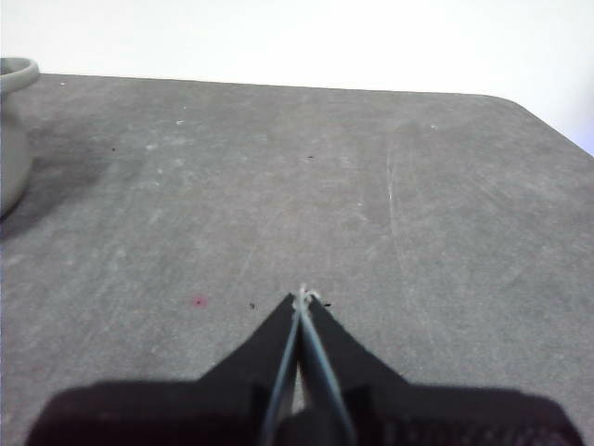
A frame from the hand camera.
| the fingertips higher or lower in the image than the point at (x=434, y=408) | Higher. |
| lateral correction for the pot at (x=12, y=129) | Left. |
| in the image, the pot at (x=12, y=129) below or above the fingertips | Above. |
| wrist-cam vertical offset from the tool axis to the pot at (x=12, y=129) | Up: 20 millimetres. |
